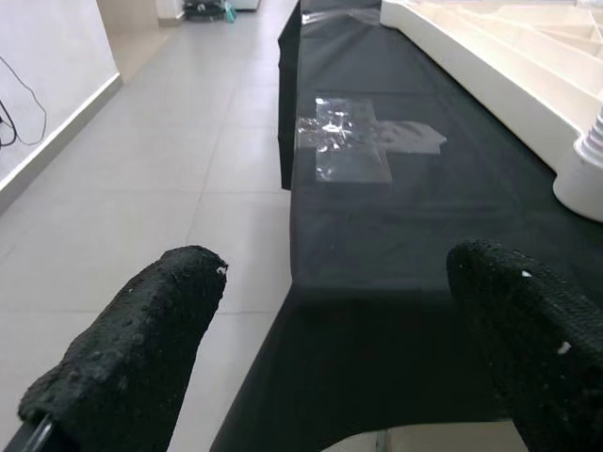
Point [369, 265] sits 22 cm from the camera.
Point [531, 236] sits 24 cm from the camera.
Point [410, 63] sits 48 cm from the camera.
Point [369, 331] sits 21 cm from the camera.
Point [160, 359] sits 7 cm from the camera.
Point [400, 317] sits 21 cm from the camera.
